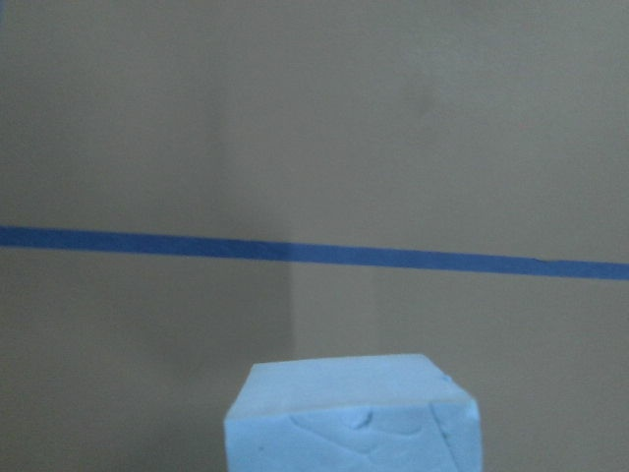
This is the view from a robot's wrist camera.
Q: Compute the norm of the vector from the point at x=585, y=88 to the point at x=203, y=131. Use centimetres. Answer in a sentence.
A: In the real scene, the point at x=585, y=88 and the point at x=203, y=131 are separated by 21.5cm, point to point.
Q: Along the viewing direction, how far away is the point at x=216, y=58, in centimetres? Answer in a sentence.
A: The depth of the point at x=216, y=58 is 24.5cm.
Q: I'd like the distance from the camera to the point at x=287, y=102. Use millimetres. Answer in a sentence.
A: The camera sees the point at x=287, y=102 at a depth of 251mm.
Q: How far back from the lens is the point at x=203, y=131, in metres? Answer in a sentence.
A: Seen from the camera, the point at x=203, y=131 lies at a depth of 0.245m.
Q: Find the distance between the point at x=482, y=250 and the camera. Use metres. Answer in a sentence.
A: The camera sees the point at x=482, y=250 at a depth of 0.270m.
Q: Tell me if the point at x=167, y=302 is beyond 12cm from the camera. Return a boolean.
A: True
